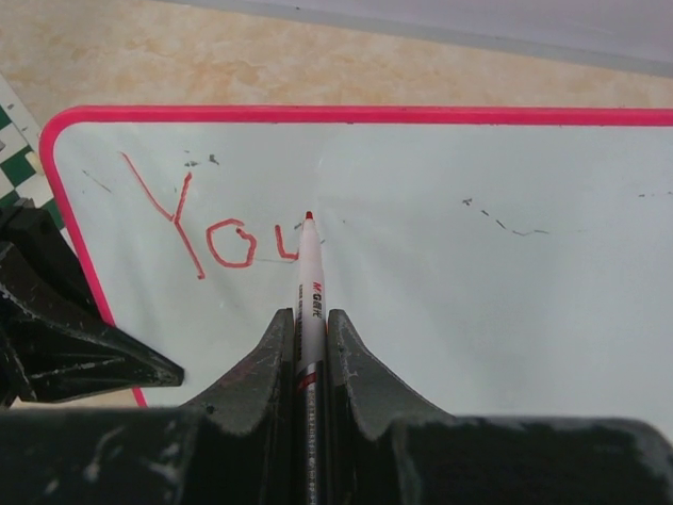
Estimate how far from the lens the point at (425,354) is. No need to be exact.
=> The point at (425,354) has a depth from the camera of 25 cm.
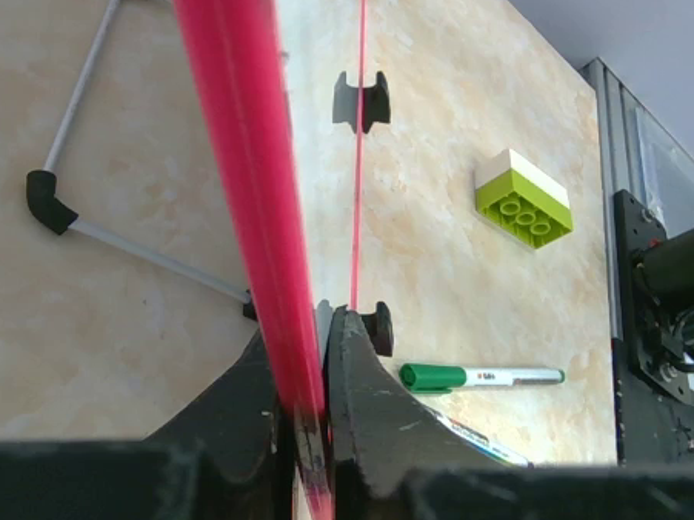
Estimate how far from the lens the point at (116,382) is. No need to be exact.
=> The point at (116,382) has a depth from the camera of 24 cm.
